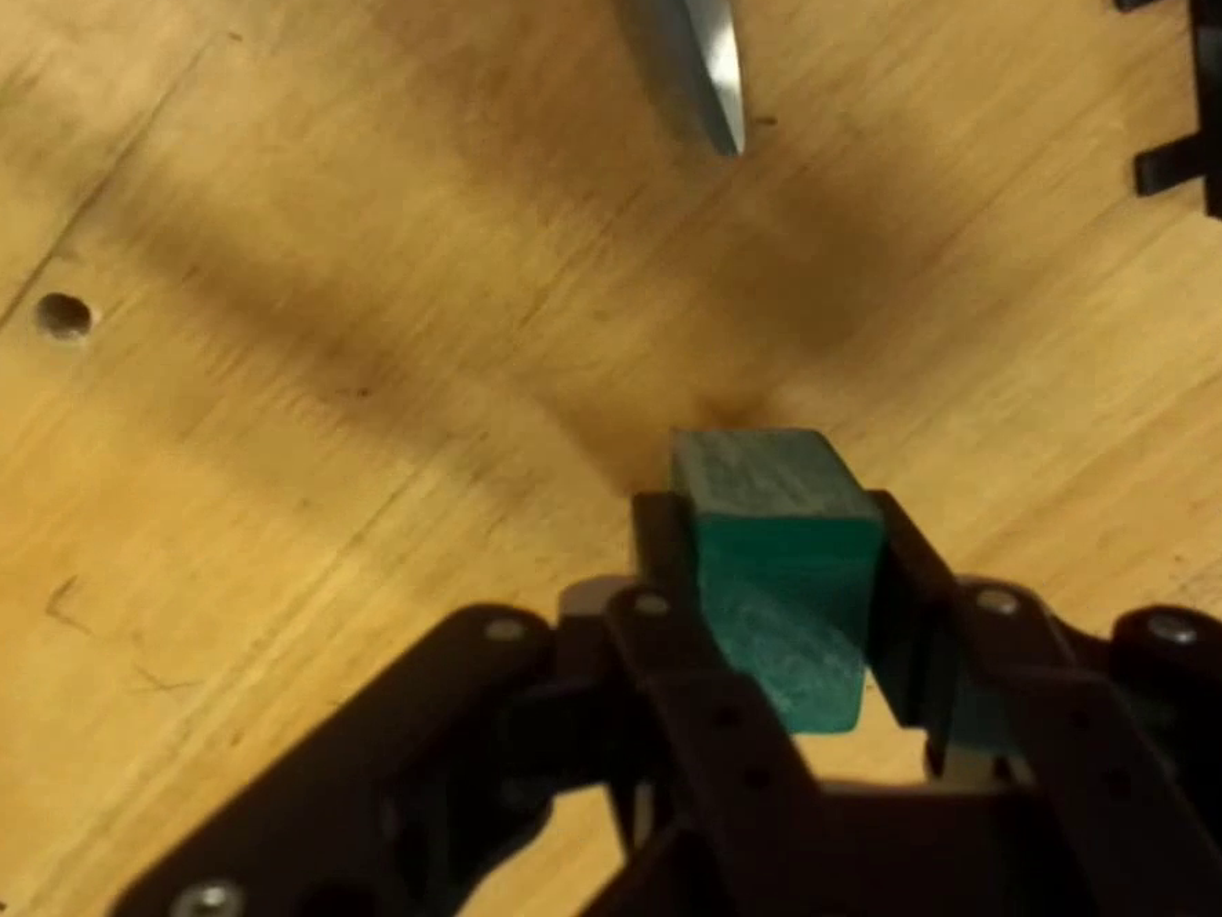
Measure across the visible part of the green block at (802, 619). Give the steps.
True span ≈ 5.2 cm
Endpoints: (761, 431), (828, 734)
Span in pixels = √((828 - 761)² + (734 - 431)²) = 310 px
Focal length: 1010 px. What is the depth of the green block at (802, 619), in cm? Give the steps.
Distance = focal length · true span / span in pixels = 1010 · 5.2 / 310 = 16.9 cm
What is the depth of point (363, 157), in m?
0.170
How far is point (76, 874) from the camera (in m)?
0.245
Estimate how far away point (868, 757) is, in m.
0.251
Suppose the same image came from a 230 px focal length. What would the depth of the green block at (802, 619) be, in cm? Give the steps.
Distance = focal length · true span / span in pixels = 230 · 5.2 / 310 = 3.9 cm
